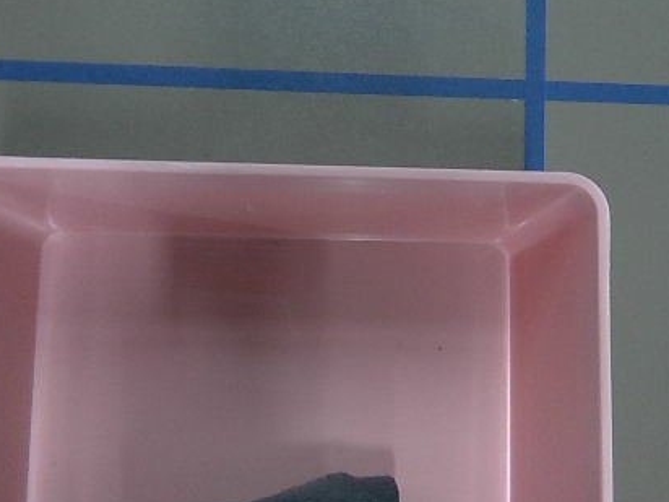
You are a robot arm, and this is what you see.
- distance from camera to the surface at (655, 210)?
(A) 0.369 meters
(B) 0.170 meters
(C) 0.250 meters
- (A)
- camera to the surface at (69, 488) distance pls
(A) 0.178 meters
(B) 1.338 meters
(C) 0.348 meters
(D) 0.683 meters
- (C)
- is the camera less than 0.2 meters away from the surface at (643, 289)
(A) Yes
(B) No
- (B)
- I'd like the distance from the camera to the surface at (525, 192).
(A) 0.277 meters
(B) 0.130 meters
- (A)
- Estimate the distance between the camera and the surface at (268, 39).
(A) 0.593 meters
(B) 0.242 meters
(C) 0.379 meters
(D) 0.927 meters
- (C)
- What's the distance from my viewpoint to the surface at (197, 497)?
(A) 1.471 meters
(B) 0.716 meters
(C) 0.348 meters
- (C)
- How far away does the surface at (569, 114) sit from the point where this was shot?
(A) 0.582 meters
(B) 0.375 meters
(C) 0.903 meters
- (B)
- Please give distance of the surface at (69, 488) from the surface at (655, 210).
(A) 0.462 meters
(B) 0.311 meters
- (B)
